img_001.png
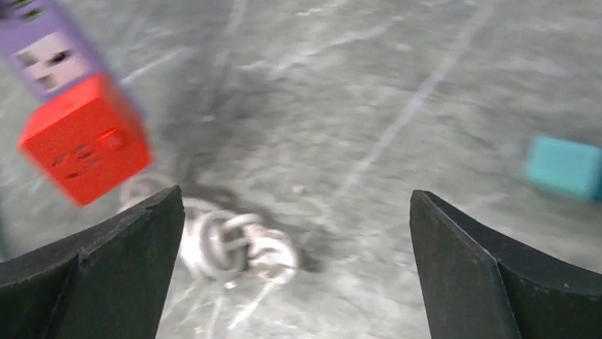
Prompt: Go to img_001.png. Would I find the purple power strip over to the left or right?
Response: left

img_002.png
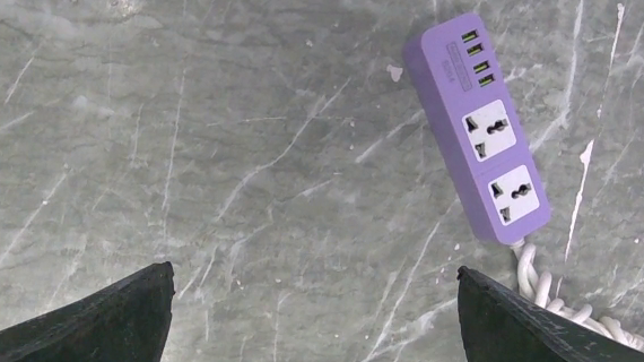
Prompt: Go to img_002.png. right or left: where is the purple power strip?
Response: right

